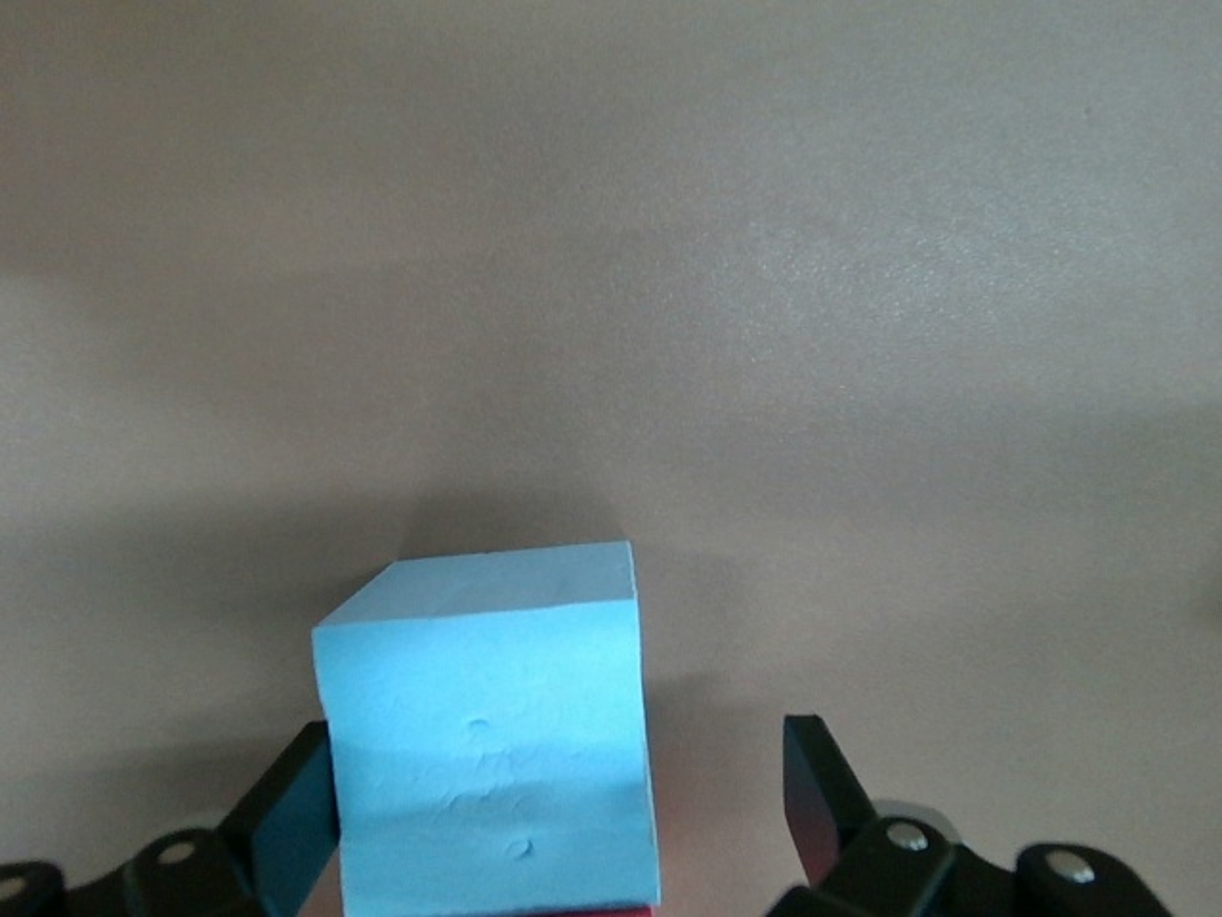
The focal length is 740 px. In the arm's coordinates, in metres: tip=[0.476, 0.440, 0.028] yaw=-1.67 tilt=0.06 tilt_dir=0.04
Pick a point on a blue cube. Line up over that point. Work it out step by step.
Blue cube: pixel (487, 734)
Where the gripper would land: (566, 730)
Error right in the picture ≈ -0.012 m
Error up in the picture ≈ 0.012 m
Picture right, in the arm's axes = (cos(yaw), sin(yaw)) = (cos(-1.67), sin(-1.67)) = (-0.099, -0.995)
Picture up, in the arm's axes = (-sin(yaw), cos(yaw)) = (0.995, -0.099)
Move = error right · picture right + error up · picture up = -0.012 · (-0.099, -0.995) + 0.012 · (0.995, -0.099) = (0.013, 0.011) m
New position = tip + move = (0.476, 0.440) + (0.013, 0.011) = (0.489, 0.451) m
Distance to move = √(0.013² + 0.011²) = 0.017 m
Lined up before the move (within 0.02 m)? 0.017 < 0.02, so yes
